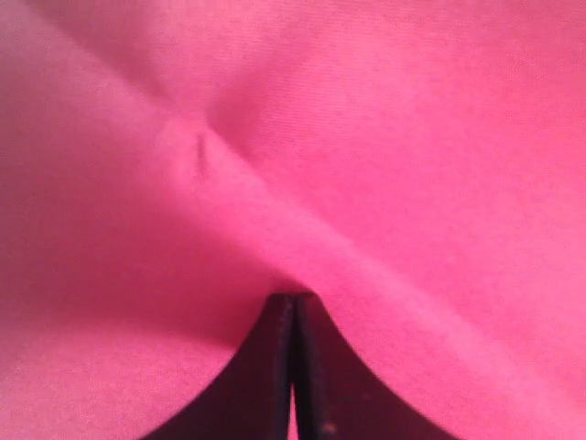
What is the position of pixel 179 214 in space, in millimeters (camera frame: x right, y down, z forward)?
(-28, 3, 115)

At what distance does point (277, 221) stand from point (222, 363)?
4.3cm

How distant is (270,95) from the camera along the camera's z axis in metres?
0.11

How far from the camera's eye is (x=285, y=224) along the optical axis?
0.12 meters

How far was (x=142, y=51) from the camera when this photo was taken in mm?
106

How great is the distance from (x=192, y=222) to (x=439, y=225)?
0.209ft

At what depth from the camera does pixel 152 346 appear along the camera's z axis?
12.2 centimetres

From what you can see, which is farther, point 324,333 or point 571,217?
point 571,217

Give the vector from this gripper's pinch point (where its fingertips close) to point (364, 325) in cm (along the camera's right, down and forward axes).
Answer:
(1.9, 0.0, 0.3)

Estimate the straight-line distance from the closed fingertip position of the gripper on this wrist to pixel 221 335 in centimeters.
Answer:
2.1

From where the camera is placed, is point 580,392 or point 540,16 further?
point 580,392

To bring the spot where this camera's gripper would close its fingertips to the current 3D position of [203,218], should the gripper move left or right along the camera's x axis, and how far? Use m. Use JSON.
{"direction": "left", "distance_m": 0.024}

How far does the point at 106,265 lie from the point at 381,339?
76mm

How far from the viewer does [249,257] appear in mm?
118

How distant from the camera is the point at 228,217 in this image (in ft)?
0.38

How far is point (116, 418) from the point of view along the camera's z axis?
0.416ft

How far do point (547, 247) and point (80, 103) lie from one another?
0.405 feet

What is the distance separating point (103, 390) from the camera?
0.12 m

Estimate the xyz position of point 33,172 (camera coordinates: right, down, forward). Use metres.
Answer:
(-0.063, -0.007, 0.111)

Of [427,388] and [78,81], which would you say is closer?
[78,81]

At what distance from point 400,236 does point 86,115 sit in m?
0.08

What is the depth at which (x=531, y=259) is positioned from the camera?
0.395 feet

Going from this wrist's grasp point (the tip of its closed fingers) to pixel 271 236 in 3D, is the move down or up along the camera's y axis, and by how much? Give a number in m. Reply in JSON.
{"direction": "up", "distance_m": 0.025}

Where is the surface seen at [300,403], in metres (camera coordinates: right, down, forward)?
(0.002, 0.043, 0.098)

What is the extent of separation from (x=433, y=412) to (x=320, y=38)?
0.351ft
